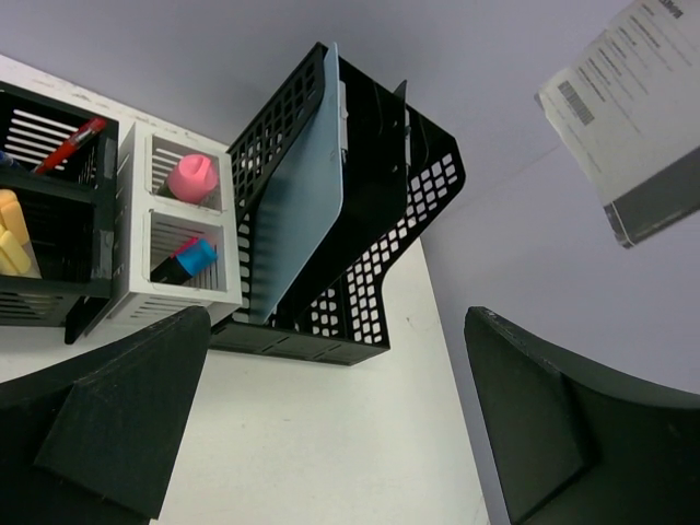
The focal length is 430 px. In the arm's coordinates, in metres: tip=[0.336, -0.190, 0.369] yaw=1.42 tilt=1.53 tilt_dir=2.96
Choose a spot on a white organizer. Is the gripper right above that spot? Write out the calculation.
White organizer: at (154, 224)
Going straight down, the gripper lands at: (66, 473)
Offset right in the image: about -0.021 m (measured in the arm's xy plane; from this camera angle, the point appears right of the landing spot)
Offset up in the image: about 0.204 m
Image right, in the arm's axes = (cos(yaw), sin(yaw)) = (cos(1.42), sin(1.42)) = (0.150, 0.989)
Image up, in the arm's axes = (-sin(yaw), cos(yaw)) = (-0.989, 0.150)
Move = offset right * image right + offset up * image up = -0.021 * (0.150, 0.989) + 0.204 * (-0.989, 0.150) = (-0.205, 0.010) m
New position = tip + move = (0.336, -0.190) + (-0.205, 0.010) = (0.131, -0.180) m
Length of the move = sqrt((-0.205)^2 + 0.010^2) = 0.205 m
Lined up (within 0.02 m)? 0.205 >= 0.02, so no
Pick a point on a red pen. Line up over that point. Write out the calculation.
Red pen: at (95, 125)
Going straight down, the gripper lands at: (66, 473)
Offset right in the image: about -0.102 m (measured in the arm's xy plane; from this camera angle, the point appears right of the landing spot)
Offset up in the image: about 0.259 m
Image right, in the arm's axes = (cos(yaw), sin(yaw)) = (cos(1.42), sin(1.42)) = (0.150, 0.989)
Image up, in the arm's axes = (-sin(yaw), cos(yaw)) = (-0.989, 0.150)
Move = offset right * image right + offset up * image up = -0.102 * (0.150, 0.989) + 0.259 * (-0.989, 0.150) = (-0.271, -0.062) m
New position = tip + move = (0.336, -0.190) + (-0.271, -0.062) = (0.065, -0.252) m
Length of the move = sqrt((-0.271)^2 + (-0.062)^2) = 0.278 m
Lined up to begin with (within 0.02 m)? 0.278 >= 0.02, so no
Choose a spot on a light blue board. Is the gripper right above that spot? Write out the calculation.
Light blue board: at (302, 199)
Going straight down, the gripper lands at: (66, 473)
Offset right in the image: about 0.078 m
Offset up in the image: about 0.225 m
Image right, in the arm's axes = (cos(yaw), sin(yaw)) = (cos(1.42), sin(1.42)) = (0.150, 0.989)
Image up, in the arm's axes = (-sin(yaw), cos(yaw)) = (-0.989, 0.150)
Move = offset right * image right + offset up * image up = 0.078 * (0.150, 0.989) + 0.225 * (-0.989, 0.150) = (-0.211, 0.111) m
New position = tip + move = (0.336, -0.190) + (-0.211, 0.111) = (0.125, -0.079) m
Length of the move = sqrt((-0.211)^2 + 0.111^2) = 0.238 m
Lined up (within 0.02 m)? 0.238 >= 0.02, so no
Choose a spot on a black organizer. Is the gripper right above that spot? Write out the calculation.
Black organizer: at (67, 202)
Going straight down, the gripper lands at: (66, 473)
Offset right in the image: about -0.093 m
Offset up in the image: about 0.177 m
Image right, in the arm's axes = (cos(yaw), sin(yaw)) = (cos(1.42), sin(1.42)) = (0.150, 0.989)
Image up, in the arm's axes = (-sin(yaw), cos(yaw)) = (-0.989, 0.150)
Move = offset right * image right + offset up * image up = -0.093 * (0.150, 0.989) + 0.177 * (-0.989, 0.150) = (-0.189, -0.065) m
New position = tip + move = (0.336, -0.190) + (-0.189, -0.065) = (0.147, -0.255) m
Length of the move = sqrt((-0.189)^2 + (-0.065)^2) = 0.200 m
Lined up (within 0.02 m)? 0.200 >= 0.02, so no
